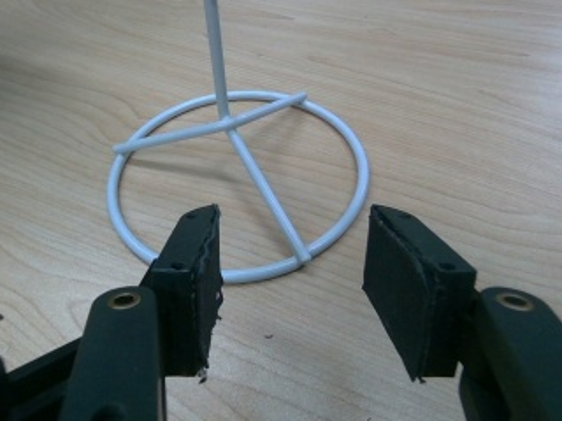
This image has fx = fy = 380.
- measured depth of the spot at column 301, row 204: 18.7 centimeters
- closer to camera (the spot at column 302, row 393 vs the spot at column 534, row 192): the spot at column 302, row 393
- closer to camera (the spot at column 462, row 37 vs the spot at column 11, row 21): the spot at column 462, row 37
